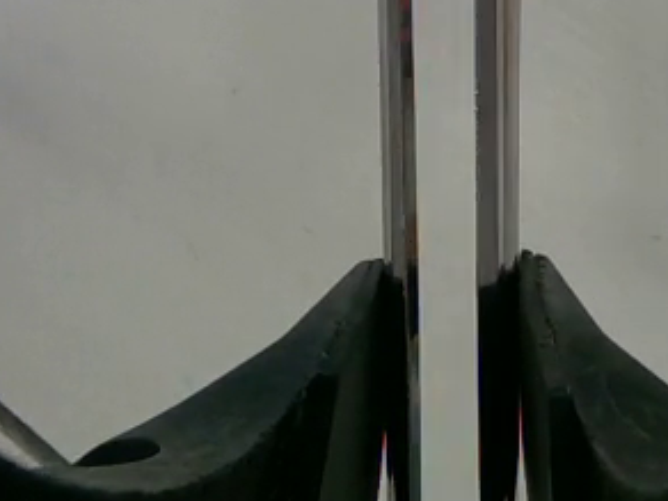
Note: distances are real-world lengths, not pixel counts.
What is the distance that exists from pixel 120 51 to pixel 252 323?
0.11 m

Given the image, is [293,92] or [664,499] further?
[293,92]

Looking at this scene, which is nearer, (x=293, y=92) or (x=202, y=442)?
(x=202, y=442)

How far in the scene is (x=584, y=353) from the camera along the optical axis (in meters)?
0.10

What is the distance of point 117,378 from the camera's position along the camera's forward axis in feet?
1.24

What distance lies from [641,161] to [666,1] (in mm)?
47

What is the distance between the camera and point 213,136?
324 mm

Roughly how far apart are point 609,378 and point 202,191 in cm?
25.7

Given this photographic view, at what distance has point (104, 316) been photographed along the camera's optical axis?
0.37 metres

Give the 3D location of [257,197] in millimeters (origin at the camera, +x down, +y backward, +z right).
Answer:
(-19, -324, -26)

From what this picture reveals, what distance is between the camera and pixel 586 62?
0.26 m

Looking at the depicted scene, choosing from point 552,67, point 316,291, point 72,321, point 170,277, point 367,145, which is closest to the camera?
point 552,67

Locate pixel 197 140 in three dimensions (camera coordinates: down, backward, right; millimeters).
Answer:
(-39, -328, -47)

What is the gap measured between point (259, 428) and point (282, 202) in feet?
0.78

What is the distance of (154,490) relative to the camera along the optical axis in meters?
0.05

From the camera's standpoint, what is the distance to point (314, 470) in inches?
3.46

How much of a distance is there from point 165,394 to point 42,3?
154 millimetres

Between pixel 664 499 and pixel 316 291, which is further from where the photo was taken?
pixel 316 291

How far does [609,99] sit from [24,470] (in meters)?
0.24

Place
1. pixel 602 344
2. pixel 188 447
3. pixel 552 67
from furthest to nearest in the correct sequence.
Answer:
pixel 552 67, pixel 602 344, pixel 188 447

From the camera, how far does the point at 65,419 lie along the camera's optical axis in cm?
39.9

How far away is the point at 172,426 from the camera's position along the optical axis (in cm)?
8.8

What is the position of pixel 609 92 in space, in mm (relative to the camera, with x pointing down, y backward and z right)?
(-46, -255, 81)
